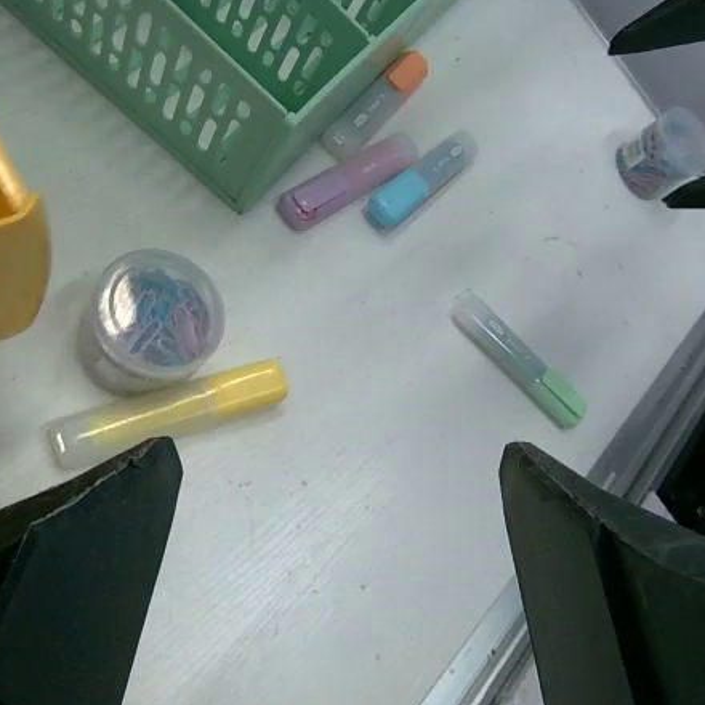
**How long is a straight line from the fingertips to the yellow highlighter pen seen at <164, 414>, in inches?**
around 7.2 inches

